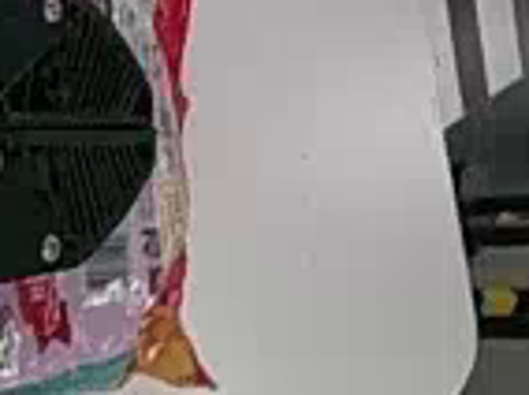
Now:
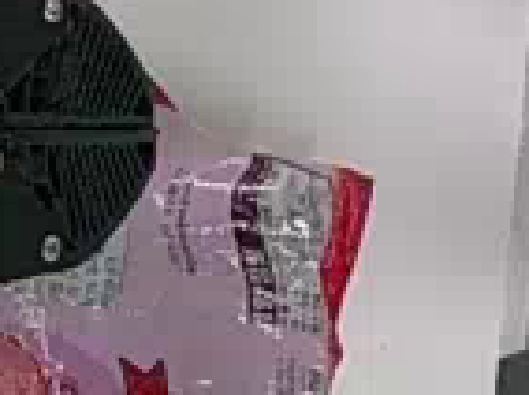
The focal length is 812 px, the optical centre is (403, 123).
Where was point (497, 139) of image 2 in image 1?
out of view
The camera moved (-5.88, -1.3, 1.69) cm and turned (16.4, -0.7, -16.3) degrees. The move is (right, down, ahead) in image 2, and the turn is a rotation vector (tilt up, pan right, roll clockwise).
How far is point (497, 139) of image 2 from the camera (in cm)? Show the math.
Same point in image 1: out of view, so can't triangulate
Estimated depth ≈ 57.8 cm
